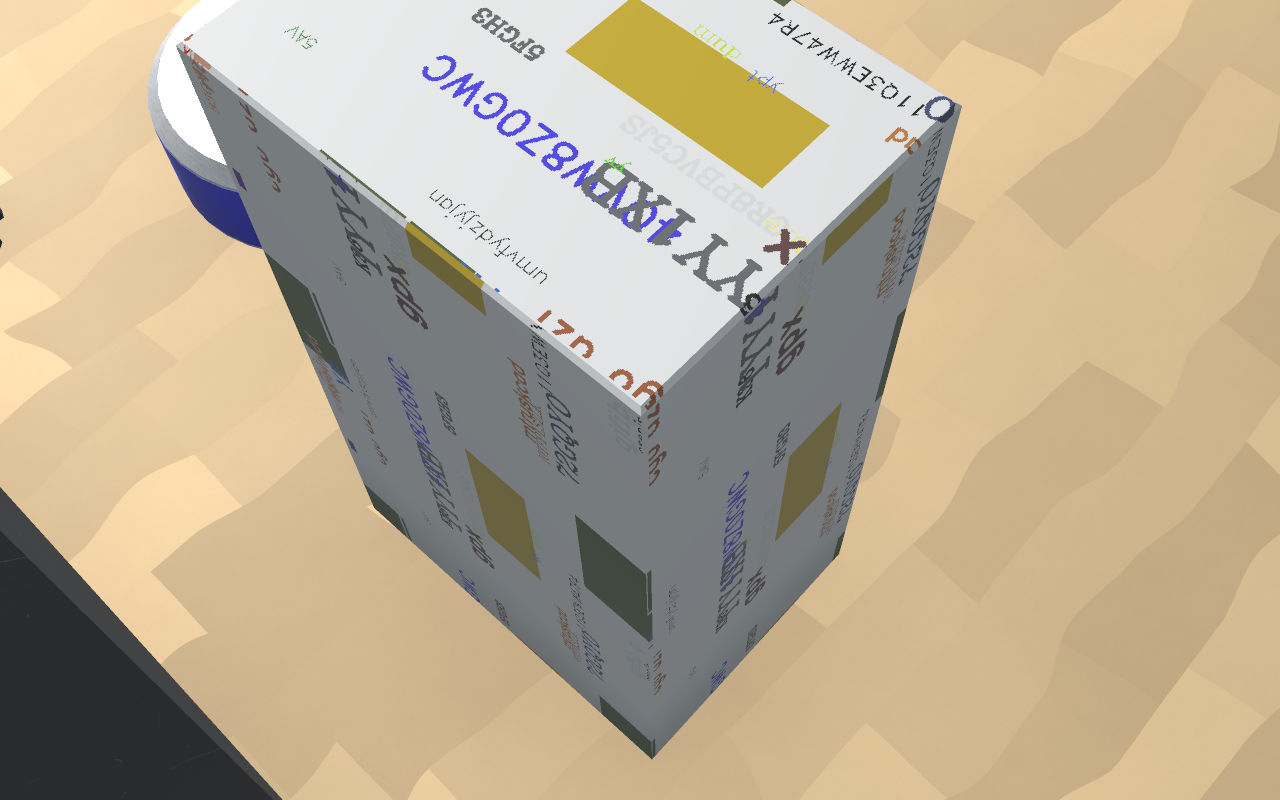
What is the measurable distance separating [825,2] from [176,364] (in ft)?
0.737

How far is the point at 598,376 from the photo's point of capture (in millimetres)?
183

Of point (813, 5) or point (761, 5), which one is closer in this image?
point (761, 5)

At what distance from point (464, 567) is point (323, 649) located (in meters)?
0.044

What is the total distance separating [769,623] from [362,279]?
150 mm

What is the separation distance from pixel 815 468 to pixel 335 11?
0.123 meters

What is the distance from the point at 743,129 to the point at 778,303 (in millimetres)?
27

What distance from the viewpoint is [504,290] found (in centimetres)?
18.9

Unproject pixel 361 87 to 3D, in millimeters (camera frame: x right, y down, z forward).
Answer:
(-41, -46, 207)

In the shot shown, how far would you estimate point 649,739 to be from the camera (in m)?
0.312

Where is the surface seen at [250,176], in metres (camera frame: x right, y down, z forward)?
(-0.064, -0.037, 0.232)

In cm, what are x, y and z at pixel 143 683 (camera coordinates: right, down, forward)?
(-6.6, 3.8, 18.7)

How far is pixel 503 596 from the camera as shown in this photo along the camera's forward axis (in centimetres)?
31.9

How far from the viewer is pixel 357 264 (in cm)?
22.3

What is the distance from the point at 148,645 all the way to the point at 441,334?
0.168 m

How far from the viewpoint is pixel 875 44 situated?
1.418ft

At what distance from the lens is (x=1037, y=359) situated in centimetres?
37.7

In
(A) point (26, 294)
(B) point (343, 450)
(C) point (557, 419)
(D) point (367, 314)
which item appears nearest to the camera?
(C) point (557, 419)

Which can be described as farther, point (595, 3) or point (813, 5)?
point (813, 5)

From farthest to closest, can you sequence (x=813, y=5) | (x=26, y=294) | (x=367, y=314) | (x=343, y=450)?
(x=813, y=5) → (x=26, y=294) → (x=343, y=450) → (x=367, y=314)

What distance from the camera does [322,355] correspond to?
283 millimetres

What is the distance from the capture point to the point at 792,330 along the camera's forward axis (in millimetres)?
208
